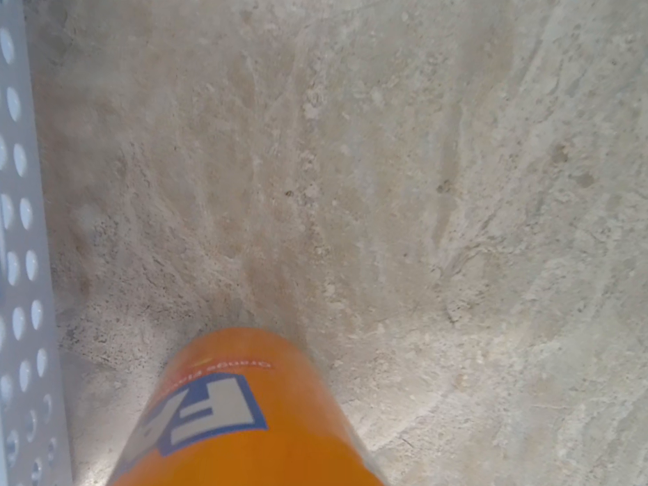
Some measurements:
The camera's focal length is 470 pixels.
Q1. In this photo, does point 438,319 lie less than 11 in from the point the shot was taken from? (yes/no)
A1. Yes

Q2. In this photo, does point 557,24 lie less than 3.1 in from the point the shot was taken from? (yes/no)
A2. No

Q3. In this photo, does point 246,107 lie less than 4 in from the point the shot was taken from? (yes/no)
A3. No

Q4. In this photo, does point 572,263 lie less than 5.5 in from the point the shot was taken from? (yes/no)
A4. No

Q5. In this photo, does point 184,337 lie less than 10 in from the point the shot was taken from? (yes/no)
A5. Yes

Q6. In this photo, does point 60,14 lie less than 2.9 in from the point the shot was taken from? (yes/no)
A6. No

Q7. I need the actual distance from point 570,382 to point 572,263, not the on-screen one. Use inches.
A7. 1.7

